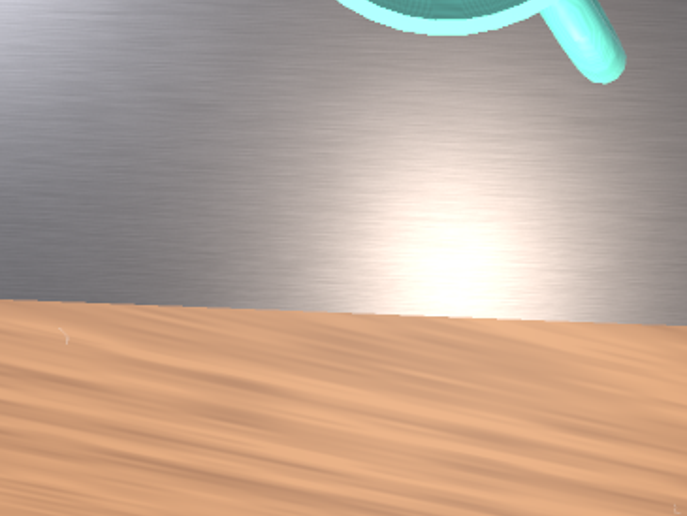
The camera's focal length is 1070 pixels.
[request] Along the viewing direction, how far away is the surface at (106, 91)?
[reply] The estimated depth of the surface at (106, 91) from the camera is 0.319 metres.
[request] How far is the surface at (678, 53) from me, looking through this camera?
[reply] The distance between the lens and the surface at (678, 53) is 0.310 metres.
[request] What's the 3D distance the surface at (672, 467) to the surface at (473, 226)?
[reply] As the crow flies, the surface at (672, 467) to the surface at (473, 226) is 0.131 metres.
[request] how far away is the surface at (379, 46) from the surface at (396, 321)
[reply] Measured in 3D, the distance from the surface at (396, 321) to the surface at (379, 46) is 0.098 metres.
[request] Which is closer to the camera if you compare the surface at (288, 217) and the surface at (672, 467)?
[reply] Depth-wise, of the surface at (288, 217) and the surface at (672, 467), the nearer is the surface at (288, 217).
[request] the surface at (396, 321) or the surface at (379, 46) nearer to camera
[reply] Of the surface at (396, 321) and the surface at (379, 46), nearest the camera position is the surface at (379, 46).
